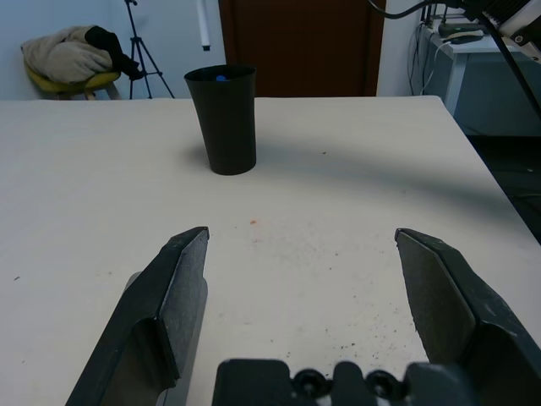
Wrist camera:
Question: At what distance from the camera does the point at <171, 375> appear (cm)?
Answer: 8.1 centimetres

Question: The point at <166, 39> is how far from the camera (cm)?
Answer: 208.3 centimetres

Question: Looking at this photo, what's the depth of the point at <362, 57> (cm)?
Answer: 186.8 centimetres

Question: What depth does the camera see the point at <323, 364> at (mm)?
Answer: 196 millimetres

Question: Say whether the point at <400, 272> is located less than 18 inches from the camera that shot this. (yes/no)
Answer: yes

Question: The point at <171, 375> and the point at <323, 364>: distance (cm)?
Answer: 13.8 centimetres

